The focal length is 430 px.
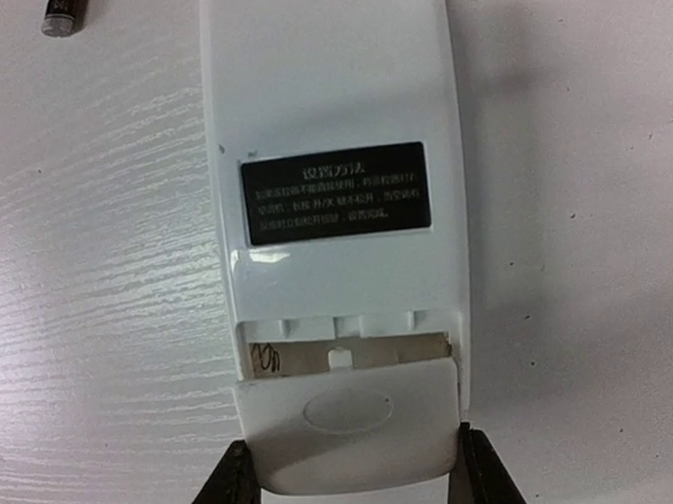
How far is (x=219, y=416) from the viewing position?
0.115 metres

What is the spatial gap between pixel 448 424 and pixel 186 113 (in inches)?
3.83

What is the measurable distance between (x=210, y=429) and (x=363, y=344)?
62 mm

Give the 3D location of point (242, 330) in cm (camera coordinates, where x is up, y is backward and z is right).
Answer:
(-1.6, -8.7, -2.0)

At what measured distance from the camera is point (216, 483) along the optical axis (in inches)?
2.84

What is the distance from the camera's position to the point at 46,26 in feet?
0.303

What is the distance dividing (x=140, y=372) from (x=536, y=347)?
113 millimetres

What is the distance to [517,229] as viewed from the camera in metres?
0.099

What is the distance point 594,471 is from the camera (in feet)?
0.356

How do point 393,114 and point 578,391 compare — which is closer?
point 393,114

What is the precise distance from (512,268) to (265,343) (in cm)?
6.2

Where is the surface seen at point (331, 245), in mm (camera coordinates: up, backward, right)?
(1, -83, -1)

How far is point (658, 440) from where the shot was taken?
105mm

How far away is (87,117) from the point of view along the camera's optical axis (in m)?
0.104

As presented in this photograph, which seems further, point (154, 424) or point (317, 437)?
point (154, 424)

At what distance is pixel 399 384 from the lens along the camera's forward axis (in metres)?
0.084

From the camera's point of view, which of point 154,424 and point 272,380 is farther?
point 154,424

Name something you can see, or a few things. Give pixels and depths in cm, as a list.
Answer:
- white plastic remote control [336, 95]: 8.0 cm
